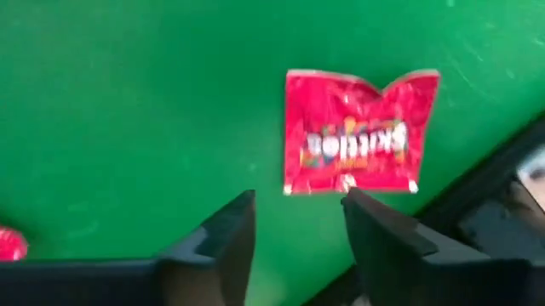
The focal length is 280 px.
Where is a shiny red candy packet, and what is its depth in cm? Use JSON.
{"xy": [356, 124], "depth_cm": 14.9}
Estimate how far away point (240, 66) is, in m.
0.138
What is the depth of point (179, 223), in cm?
17.5
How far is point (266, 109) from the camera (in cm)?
14.9
